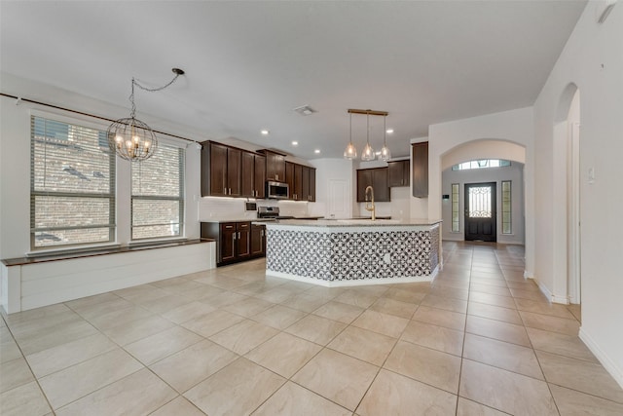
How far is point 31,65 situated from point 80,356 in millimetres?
3168

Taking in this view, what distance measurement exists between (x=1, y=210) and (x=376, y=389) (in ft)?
14.7

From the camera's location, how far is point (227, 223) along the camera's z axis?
4.94 meters

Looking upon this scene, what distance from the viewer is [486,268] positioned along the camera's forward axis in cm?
445

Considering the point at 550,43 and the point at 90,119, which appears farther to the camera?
the point at 90,119

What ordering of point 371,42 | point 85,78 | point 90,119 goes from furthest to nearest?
1. point 90,119
2. point 85,78
3. point 371,42

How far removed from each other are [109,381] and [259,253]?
407 centimetres

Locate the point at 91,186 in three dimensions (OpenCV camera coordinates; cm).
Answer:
(-326, -32, 361)

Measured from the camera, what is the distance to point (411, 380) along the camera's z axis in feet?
5.16

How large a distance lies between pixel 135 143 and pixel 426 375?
3.89 m

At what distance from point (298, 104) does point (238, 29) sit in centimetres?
165

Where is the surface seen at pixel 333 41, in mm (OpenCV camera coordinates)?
(207, -1573, 2309)

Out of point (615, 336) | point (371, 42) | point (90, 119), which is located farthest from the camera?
point (90, 119)

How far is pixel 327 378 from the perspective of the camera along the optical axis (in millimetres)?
1604

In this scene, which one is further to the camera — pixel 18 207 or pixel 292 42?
pixel 18 207

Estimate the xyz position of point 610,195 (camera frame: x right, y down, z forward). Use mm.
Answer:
(2004, -85, 1636)

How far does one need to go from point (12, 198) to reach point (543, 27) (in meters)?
5.98

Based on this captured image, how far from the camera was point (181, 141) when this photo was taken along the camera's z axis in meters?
4.73

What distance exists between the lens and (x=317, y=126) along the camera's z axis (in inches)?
186

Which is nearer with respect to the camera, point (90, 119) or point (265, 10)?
point (265, 10)

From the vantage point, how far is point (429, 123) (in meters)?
4.52

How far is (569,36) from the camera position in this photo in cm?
227

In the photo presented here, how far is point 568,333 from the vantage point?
2.12m
